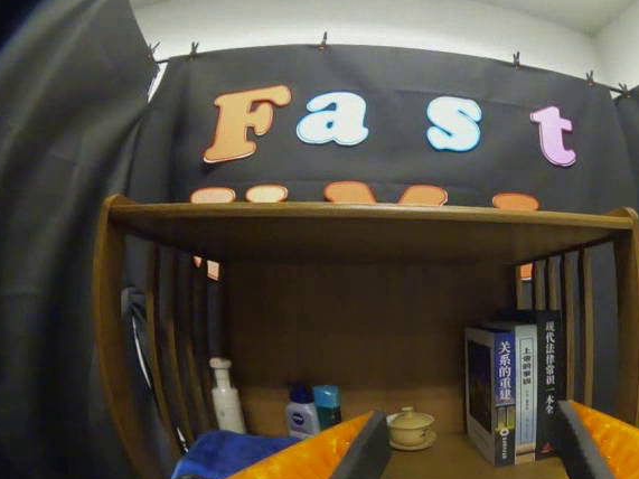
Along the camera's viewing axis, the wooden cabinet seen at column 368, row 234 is 44.0 cm out.
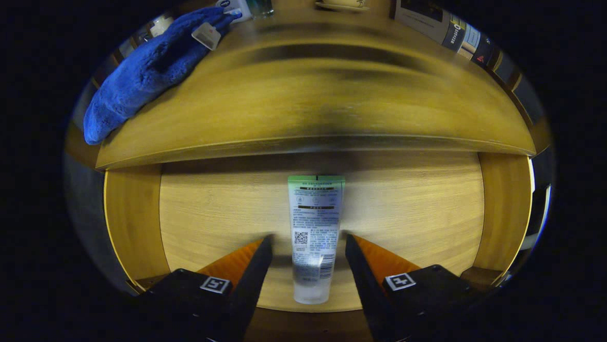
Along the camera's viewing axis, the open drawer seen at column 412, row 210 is 15.3 cm out.
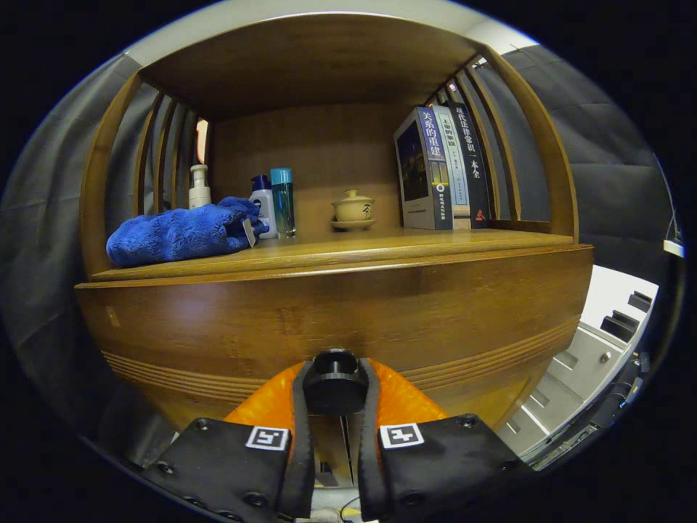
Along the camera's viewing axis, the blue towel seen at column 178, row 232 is 19.8 cm out.
